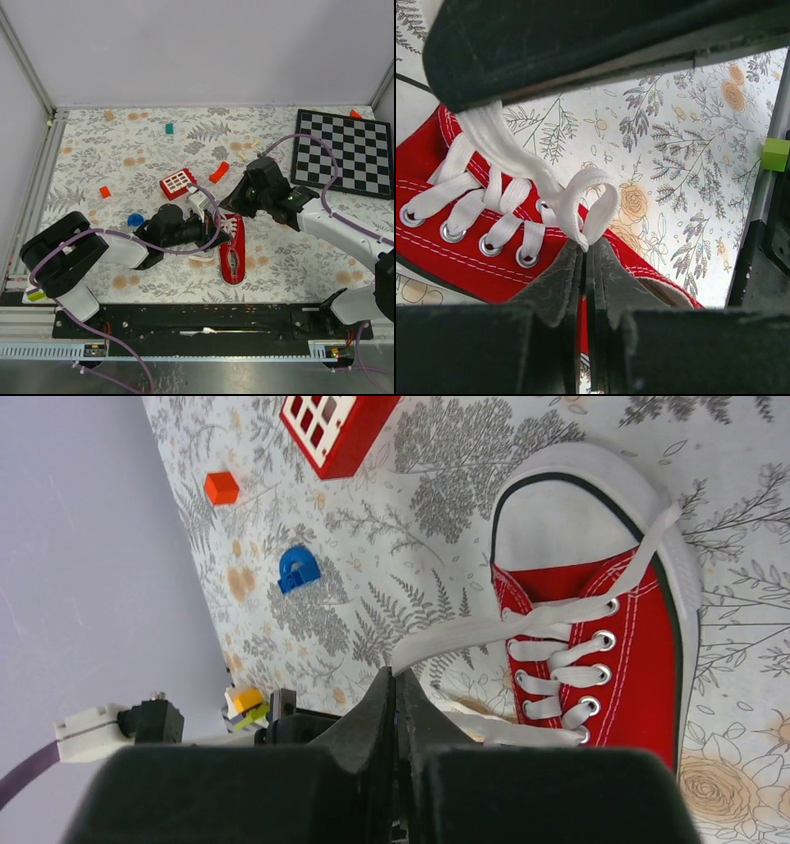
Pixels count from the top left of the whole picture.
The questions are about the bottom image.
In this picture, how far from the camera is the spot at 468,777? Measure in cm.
~3.2 centimetres
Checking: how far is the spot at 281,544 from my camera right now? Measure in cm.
~41.5 centimetres
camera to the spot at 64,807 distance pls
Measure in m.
~0.575 metres
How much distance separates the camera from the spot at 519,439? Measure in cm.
~21.9 centimetres
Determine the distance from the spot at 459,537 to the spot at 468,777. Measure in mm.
~246 millimetres
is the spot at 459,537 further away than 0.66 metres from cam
No
